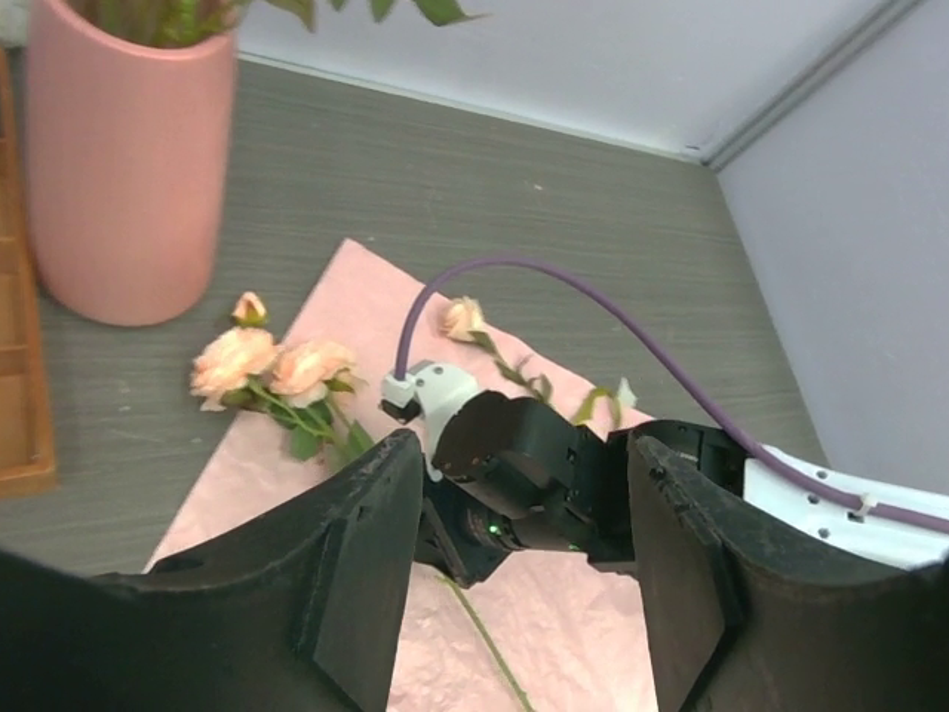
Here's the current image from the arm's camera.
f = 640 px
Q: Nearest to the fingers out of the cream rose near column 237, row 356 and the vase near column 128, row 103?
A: the vase
